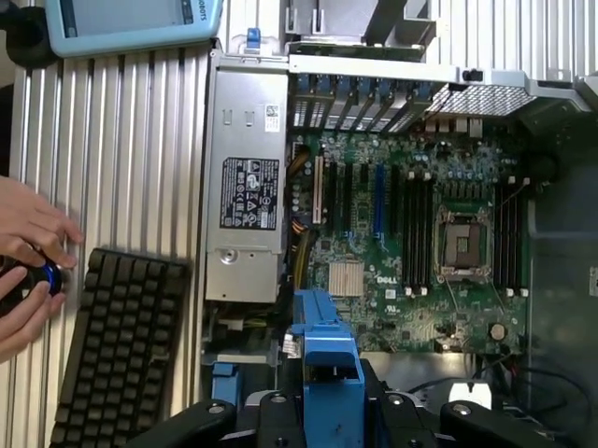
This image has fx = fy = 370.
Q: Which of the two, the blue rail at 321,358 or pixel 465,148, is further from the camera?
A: pixel 465,148
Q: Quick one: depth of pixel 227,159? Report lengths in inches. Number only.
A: 13.0
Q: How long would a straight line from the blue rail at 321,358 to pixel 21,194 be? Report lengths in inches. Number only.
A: 19.5
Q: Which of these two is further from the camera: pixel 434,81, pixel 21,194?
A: pixel 21,194
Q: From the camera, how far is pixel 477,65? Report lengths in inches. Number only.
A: 20.4
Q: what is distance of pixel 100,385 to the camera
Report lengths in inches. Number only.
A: 17.4
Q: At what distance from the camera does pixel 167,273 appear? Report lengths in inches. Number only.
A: 18.0
